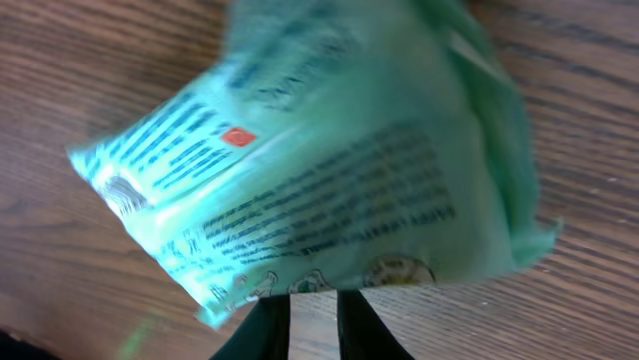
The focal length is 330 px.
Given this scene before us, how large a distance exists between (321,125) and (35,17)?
9.8 cm

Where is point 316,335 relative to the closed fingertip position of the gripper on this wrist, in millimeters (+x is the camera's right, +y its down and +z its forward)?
(0, 34, 48)

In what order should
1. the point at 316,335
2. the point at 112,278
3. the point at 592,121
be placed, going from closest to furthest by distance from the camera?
the point at 592,121 → the point at 316,335 → the point at 112,278

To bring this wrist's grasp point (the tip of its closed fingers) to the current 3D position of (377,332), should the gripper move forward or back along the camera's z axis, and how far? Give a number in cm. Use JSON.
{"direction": "back", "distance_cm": 3.1}

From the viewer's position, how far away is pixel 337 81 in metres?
0.07

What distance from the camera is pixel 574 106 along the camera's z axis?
0.07 m

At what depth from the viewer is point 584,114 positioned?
69 mm

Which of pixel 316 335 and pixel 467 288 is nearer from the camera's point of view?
pixel 467 288

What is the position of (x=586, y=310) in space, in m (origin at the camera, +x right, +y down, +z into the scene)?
(0.079, 0.039, 0.094)

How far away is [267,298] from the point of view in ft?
0.26

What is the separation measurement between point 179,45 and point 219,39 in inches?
0.52

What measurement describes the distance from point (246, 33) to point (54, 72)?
7.8cm

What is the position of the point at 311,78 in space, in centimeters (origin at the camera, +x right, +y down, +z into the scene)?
(-0.1, -2.2, 7.3)

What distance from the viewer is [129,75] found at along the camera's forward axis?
0.327 feet

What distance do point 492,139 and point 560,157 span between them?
1.6 cm

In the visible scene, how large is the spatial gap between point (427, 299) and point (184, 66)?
0.352 feet

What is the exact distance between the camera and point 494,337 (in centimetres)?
11.1

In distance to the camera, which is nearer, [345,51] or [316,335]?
[345,51]

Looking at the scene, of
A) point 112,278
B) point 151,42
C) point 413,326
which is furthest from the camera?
point 112,278

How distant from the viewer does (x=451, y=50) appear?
6.8cm

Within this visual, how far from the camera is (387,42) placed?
68 millimetres

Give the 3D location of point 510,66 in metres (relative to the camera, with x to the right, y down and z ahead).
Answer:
(0.041, -0.024, 0.068)

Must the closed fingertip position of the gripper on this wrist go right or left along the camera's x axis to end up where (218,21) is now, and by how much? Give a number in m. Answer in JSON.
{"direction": "left", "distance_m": 0.025}

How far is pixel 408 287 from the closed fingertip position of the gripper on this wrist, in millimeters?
36

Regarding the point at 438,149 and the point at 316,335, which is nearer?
the point at 438,149

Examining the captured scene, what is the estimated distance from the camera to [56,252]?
17.8 centimetres
